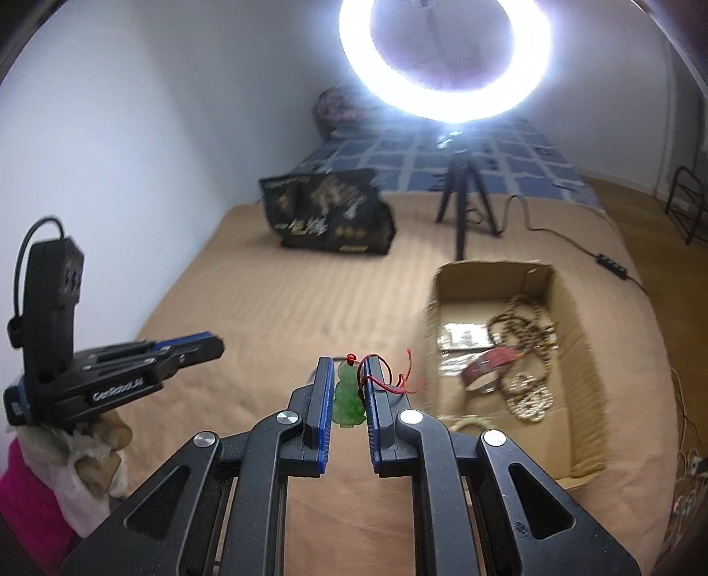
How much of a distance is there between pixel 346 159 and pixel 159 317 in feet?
2.476

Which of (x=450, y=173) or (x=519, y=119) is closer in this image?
(x=450, y=173)

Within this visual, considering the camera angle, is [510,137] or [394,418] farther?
[510,137]

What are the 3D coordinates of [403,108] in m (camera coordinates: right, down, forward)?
(0.075, -0.253, 0.303)

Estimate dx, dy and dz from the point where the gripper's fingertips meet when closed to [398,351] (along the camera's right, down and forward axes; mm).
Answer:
(60, 32, 192)

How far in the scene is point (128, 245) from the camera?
0.436 m

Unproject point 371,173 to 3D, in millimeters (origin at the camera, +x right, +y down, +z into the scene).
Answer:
(32, -175, 366)

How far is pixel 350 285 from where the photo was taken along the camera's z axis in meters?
0.418

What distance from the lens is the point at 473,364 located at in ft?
0.756

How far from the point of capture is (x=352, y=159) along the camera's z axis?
2.769ft

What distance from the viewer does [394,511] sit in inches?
7.76

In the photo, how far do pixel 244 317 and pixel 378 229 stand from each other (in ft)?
0.846

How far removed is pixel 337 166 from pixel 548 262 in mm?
703

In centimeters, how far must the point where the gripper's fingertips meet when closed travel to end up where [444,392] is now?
18.5

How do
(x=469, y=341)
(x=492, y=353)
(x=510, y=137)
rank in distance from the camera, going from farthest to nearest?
(x=510, y=137), (x=469, y=341), (x=492, y=353)

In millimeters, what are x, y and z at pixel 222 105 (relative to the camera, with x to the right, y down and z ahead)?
(-361, -542, 581)

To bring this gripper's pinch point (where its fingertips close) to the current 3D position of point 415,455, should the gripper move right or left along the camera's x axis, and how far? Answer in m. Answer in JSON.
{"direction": "right", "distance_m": 0.018}

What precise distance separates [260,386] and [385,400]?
28.7cm

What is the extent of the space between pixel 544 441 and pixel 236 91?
1030 millimetres

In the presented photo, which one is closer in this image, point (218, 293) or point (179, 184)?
point (218, 293)

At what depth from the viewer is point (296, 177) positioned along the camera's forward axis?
422 mm

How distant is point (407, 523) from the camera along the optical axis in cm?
18.6

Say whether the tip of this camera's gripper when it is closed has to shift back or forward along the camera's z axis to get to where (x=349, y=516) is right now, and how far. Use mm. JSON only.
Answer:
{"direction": "forward", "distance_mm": 73}

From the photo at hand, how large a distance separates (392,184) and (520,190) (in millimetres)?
325

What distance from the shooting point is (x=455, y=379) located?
0.897ft

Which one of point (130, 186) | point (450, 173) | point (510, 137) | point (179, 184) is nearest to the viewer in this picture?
point (450, 173)

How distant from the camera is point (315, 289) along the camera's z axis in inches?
16.85
